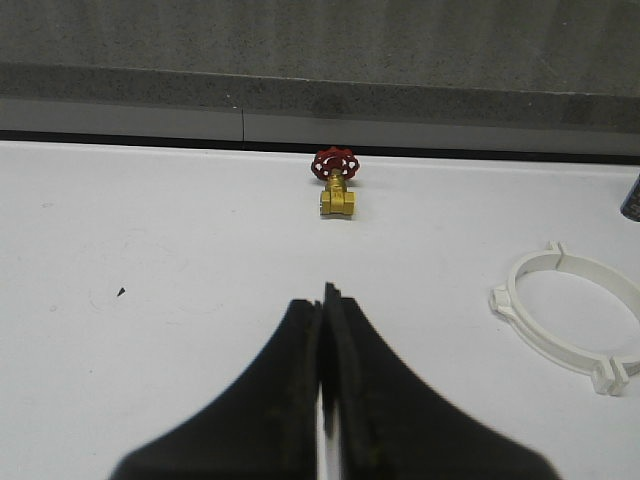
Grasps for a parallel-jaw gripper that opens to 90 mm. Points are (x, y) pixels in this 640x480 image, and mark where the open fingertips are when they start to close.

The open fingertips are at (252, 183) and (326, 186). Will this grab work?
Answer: No

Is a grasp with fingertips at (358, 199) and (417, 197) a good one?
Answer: No

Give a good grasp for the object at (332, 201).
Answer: [[305, 201], [365, 200]]

